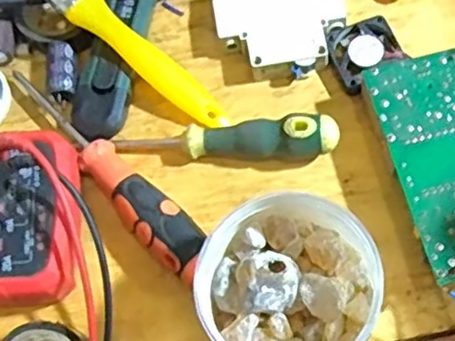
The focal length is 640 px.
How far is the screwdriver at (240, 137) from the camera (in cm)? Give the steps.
Edges: (112, 141), (339, 140)
Real size across the view ~ 12.6 cm
Apparent size = sqrt((339 - 112)**2 + (141 - 140)**2) = 227 px
Distance = focal length * real size / apparent size = 640 * 12.6 / 227 = 35.5 cm
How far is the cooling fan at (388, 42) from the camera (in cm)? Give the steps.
Edges: (333, 67), (393, 32)
Real size across the view ~ 4.1 cm
Apparent size = sqrt((393 - 333)**2 + (67 - 32)**2) = 69 px
Distance = focal length * real size / apparent size = 640 * 4.1 / 69 = 38.0 cm
